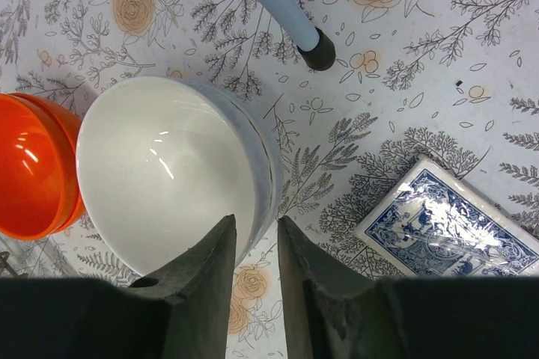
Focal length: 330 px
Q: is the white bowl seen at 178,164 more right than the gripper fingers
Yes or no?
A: No.
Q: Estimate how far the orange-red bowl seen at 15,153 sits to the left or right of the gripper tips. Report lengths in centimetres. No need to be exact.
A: Left 20 centimetres.
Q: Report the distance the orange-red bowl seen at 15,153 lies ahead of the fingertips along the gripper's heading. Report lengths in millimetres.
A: 111 millimetres.
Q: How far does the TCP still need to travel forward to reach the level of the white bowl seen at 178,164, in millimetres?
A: 73 millimetres.
